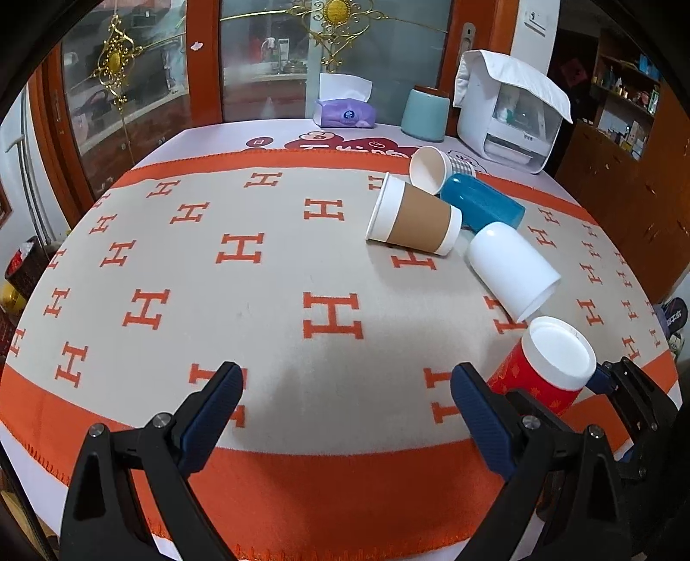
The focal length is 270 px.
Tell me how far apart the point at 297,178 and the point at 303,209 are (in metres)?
0.084

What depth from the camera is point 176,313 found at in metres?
0.195

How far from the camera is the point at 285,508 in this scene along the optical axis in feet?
0.384

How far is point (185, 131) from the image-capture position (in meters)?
0.538

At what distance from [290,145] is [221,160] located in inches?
5.29

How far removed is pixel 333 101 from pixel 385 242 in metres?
0.458

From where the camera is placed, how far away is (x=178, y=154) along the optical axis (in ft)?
1.376

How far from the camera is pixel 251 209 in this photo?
294 mm

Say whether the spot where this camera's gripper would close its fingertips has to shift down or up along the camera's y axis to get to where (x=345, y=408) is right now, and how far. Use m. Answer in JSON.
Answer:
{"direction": "down", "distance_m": 0.041}

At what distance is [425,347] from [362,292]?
71mm

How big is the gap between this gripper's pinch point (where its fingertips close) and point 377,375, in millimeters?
61

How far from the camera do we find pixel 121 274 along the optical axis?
214mm

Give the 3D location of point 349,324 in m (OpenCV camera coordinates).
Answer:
(0.004, 0.024, 0.207)

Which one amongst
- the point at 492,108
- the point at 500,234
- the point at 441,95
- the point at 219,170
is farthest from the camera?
the point at 441,95

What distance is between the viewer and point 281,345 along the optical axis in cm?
18.9

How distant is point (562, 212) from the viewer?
424 millimetres

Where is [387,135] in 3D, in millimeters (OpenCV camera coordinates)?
(100, -366, 534)

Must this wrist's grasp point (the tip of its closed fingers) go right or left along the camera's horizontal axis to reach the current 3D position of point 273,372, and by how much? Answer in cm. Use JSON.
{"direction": "left", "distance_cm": 4.9}

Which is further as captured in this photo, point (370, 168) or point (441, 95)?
point (441, 95)

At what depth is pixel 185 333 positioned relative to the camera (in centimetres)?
18.5

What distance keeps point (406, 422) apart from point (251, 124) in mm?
697

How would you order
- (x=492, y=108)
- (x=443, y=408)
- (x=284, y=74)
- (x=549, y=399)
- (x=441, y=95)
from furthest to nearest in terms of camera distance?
(x=284, y=74)
(x=441, y=95)
(x=492, y=108)
(x=443, y=408)
(x=549, y=399)

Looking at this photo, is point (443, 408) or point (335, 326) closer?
point (443, 408)

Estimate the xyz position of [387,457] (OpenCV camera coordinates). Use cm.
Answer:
(2.8, 10.5, 14.4)

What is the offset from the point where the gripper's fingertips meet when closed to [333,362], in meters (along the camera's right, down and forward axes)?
(-0.007, 0.015, 0.055)

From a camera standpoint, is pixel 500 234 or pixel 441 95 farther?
pixel 441 95

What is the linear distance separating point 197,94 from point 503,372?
84.0 cm
